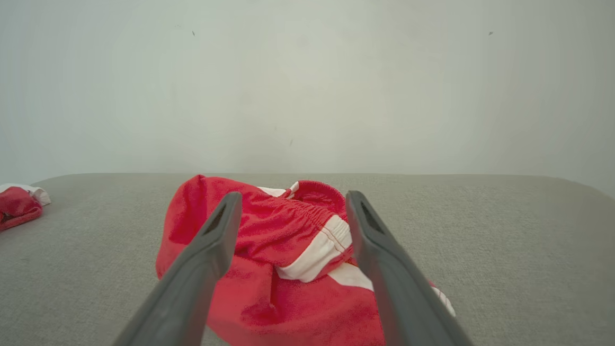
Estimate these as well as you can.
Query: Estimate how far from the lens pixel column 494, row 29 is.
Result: About 0.474 m from the camera.
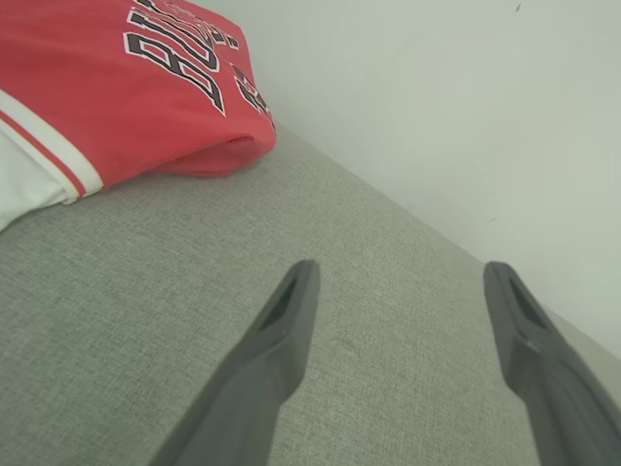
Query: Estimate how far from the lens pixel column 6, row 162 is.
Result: About 0.228 m from the camera.
